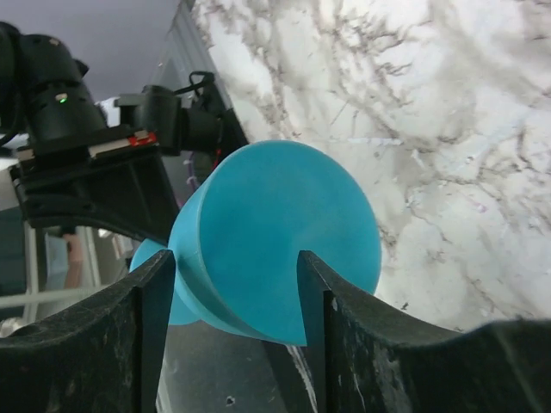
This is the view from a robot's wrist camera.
<question>does the camera sit more than 70 centimetres from point (276,111)</question>
<answer>No</answer>
<question>Let me know the depth of point (213,255). Use a full sentence.</question>
<answer>The camera sees point (213,255) at a depth of 14.2 centimetres.</answer>
<question>hey which is further back, point (56,168) or point (307,379)
Use a full sentence.</question>
<answer>For point (56,168) versus point (307,379), the deeper object is point (307,379).</answer>
<question>Tell me the distance from the viewpoint to point (225,333). Use a full sentence.</question>
<answer>The camera sees point (225,333) at a depth of 56.8 centimetres.</answer>
<question>How much distance separates the camera from point (390,49)? Use a full sentence.</question>
<answer>The picture puts point (390,49) at a depth of 34.2 centimetres.</answer>
<question>If I'm looking through this camera, how far away is point (219,278)? Use a full sentence.</question>
<answer>The range from the camera to point (219,278) is 14.0 centimetres.</answer>
